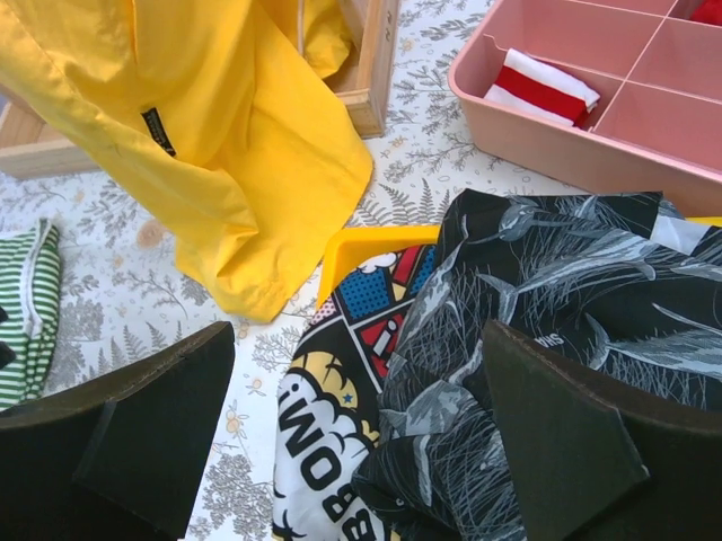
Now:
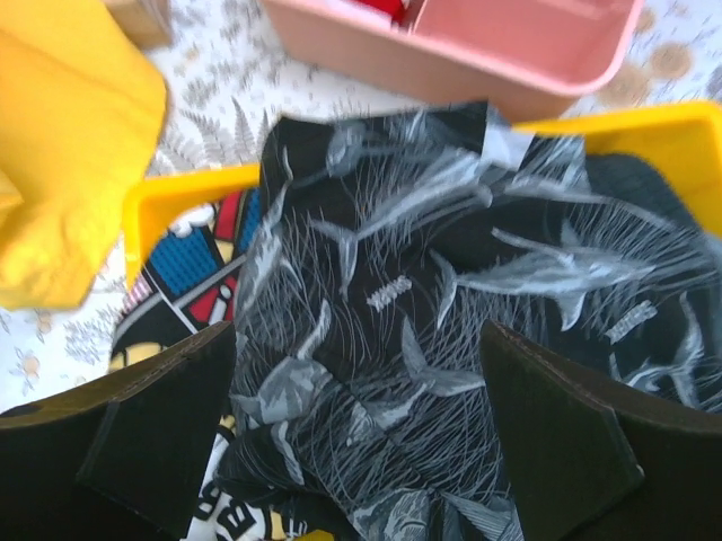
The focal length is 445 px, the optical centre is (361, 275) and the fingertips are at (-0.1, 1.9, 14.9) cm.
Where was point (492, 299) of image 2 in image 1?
[646, 369]
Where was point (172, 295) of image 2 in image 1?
[350, 318]
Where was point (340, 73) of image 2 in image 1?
[518, 165]
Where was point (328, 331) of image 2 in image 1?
[479, 366]
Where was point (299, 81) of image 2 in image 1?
[481, 170]
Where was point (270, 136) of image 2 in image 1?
[452, 205]
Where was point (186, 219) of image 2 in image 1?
[373, 261]
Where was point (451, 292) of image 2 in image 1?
[603, 354]
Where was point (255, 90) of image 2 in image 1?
[442, 173]
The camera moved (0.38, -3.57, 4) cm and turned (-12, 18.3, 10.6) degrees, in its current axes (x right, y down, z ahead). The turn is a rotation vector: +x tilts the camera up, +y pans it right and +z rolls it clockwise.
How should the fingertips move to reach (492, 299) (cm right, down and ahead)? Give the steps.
Same point in image 1: (646, 369)
Lens distortion: small
With the camera's turn undone = (646, 369) rotated by (12, -18.3, -10.6) degrees = (476, 234)
Disparity in y = 234 - 299 = -65 px
Pixels from centre = 234 - 275 = -41 px
Depth = (focal length * move down - pixels from centre * move ahead) / disparity = (445 * (-3.57) - (-41) * 4) / (-65) = (-1588.65 - (-164)) / (-65) = -1424.65 / (-65) = 21.9 cm
Right of the camera = (x - centre x) * depth / focal length = (492 - 361) * 21.9 / 445 = 6.4 cm
Down from the camera = (y - centre y) * depth / focal length = (299 - 275) * 21.9 / 445 = 1.2 cm
Offset = (right, down, depth) - fingertips = (6.4, 1.2, 21.9) - (-0.1, 1.9, 14.9) = (6.5, -0.7, 7.0) cm
Would the fingertips close on that exact spot? no
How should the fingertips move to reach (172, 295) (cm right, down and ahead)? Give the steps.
Same point in image 1: (350, 318)
Lens distortion: small
With the camera's turn undone = (350, 318) rotated by (12, -18.3, -10.6) degrees = (202, 239)
Disparity in y = 239 - 295 = -56 px
Pixels from centre = 239 - 275 = -36 px
Depth = (focal length * move down - pixels from centre * move ahead) / disparity = (445 * (-3.57) - (-36) * 4) / (-56) = (-1588.65 - (-144)) / (-56) = -1444.65 / (-56) = 25.8 cm
Right of the camera = (x - centre x) * depth / focal length = (172 - 361) * 25.8 / 445 = -11.0 cm
Down from the camera = (y - centre y) * depth / focal length = (295 - 275) * 25.8 / 445 = 1.2 cm
Offset = (right, down, depth) - fingertips = (-11.0, 1.2, 25.8) - (-0.1, 1.9, 14.9) = (-10.9, -0.7, 10.9) cm
Would the fingertips close on that exact spot? no
